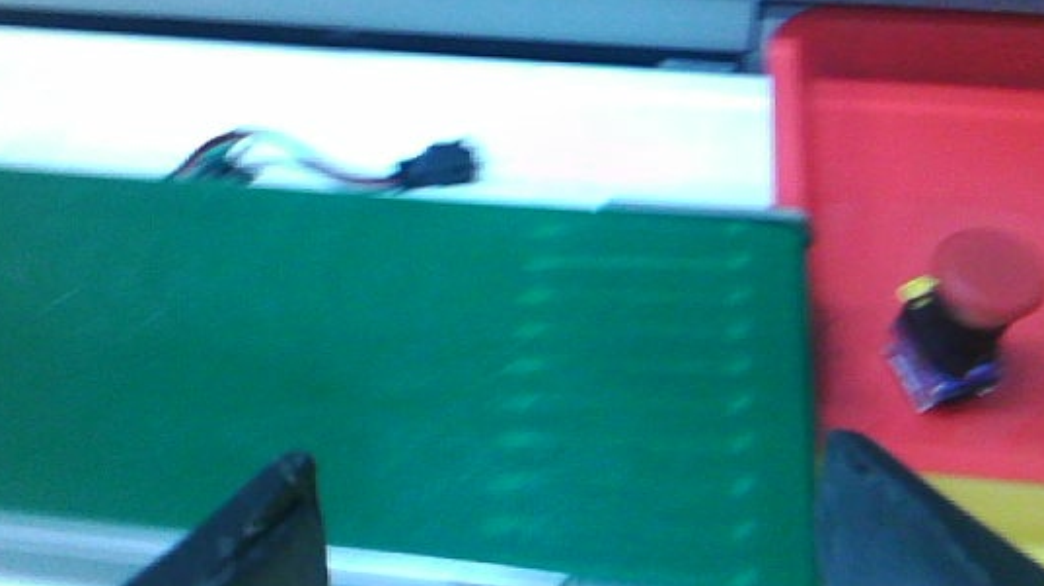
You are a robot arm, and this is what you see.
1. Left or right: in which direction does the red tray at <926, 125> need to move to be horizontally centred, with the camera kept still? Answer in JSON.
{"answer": "left"}
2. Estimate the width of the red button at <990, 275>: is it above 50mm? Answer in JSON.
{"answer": false}
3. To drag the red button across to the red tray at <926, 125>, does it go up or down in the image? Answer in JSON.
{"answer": "up"}
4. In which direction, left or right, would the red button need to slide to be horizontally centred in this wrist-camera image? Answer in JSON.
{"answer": "left"}
